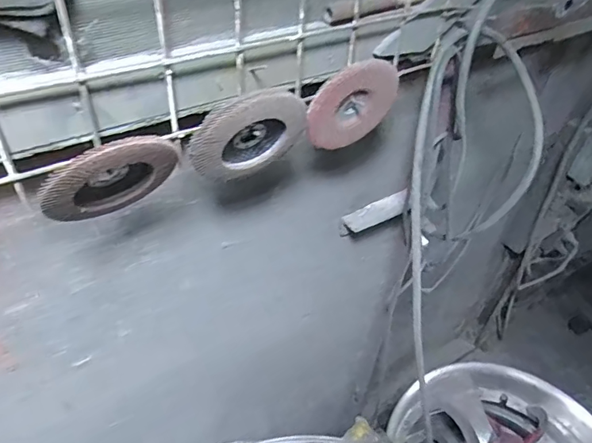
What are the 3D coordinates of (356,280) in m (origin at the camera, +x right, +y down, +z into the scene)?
(0.095, 0.094, 0.729)

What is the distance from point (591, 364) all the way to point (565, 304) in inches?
10.38

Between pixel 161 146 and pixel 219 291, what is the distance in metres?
0.288

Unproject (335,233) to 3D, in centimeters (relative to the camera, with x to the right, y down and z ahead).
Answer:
(5.5, 1.7, 63.0)

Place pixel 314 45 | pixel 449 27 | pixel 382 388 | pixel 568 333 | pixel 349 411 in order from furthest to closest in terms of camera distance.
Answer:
pixel 568 333, pixel 382 388, pixel 349 411, pixel 449 27, pixel 314 45

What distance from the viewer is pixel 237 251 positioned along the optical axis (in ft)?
1.787

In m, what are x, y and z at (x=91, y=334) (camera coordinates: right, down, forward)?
(-0.219, 0.121, 0.493)

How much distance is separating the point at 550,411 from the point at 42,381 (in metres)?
0.994

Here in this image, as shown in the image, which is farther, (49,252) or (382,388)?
(382,388)

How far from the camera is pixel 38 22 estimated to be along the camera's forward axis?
25.7 cm

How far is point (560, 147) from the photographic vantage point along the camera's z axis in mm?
949

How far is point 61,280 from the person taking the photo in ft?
1.415

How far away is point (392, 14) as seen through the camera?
401mm

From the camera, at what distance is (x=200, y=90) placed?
35.0cm

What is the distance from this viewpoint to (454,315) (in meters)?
1.384

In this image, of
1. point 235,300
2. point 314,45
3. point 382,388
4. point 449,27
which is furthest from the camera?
point 382,388

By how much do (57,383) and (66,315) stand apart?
9.6cm

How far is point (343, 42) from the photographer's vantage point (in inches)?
15.39

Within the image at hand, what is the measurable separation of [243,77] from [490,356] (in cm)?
139.5

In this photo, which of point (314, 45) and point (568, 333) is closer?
point (314, 45)

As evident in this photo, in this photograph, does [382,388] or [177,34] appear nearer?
[177,34]

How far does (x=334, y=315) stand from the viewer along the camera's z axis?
752 mm

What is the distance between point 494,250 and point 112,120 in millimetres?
1131
